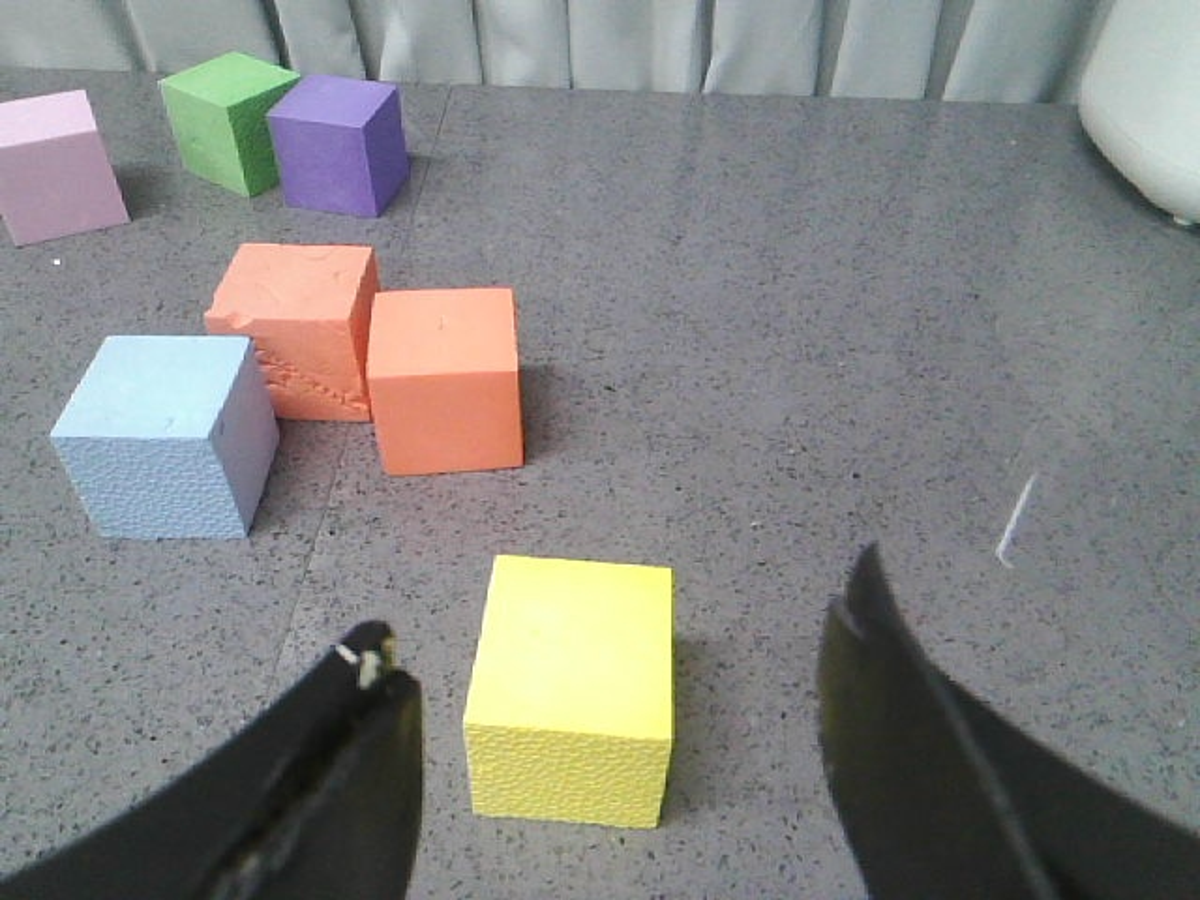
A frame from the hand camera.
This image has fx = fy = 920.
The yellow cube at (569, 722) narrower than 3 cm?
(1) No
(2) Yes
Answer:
(1) No
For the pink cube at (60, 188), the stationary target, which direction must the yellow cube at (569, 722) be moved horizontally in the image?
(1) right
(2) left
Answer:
(2) left
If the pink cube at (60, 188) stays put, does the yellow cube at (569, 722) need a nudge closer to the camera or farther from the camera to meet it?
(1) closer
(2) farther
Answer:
(2) farther
